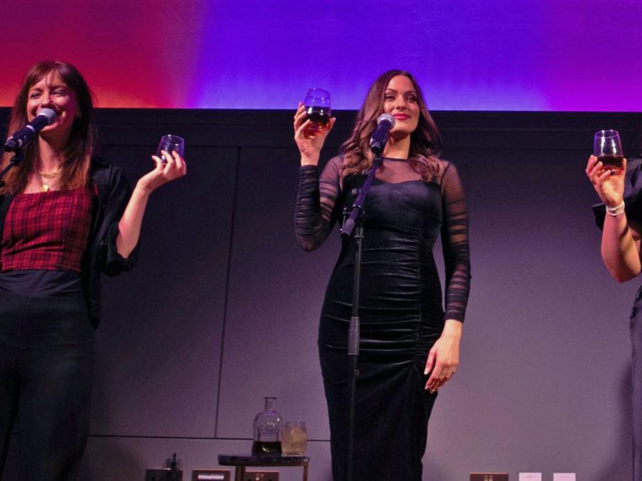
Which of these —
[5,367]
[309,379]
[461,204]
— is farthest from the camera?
[309,379]

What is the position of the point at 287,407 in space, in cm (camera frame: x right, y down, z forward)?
(-16, 82, 408)

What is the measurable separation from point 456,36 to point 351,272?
2.28 meters

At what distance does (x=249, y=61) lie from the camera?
4.61m

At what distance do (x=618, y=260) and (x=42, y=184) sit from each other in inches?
73.1

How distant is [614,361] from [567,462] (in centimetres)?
54

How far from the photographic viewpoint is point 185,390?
4160 mm

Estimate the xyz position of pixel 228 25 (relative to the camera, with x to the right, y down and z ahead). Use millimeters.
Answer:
(-499, -1171, 4554)

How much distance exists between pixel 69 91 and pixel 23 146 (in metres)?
0.41

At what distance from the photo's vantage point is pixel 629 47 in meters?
4.40

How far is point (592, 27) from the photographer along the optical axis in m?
4.37

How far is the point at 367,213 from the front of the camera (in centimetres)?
267

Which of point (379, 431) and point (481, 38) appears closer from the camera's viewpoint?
point (379, 431)

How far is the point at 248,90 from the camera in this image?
4610mm

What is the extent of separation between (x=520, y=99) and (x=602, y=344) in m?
1.37

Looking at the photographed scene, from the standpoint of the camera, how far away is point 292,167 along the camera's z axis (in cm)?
440

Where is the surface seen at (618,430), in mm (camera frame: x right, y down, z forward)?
(1410, 900, 3919)

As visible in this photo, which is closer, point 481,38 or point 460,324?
point 460,324

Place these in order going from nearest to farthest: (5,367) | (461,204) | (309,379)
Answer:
(5,367), (461,204), (309,379)

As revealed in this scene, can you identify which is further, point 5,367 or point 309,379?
point 309,379

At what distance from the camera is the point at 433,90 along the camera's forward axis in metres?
4.51

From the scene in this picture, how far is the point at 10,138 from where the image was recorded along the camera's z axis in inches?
95.0

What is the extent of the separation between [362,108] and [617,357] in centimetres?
195
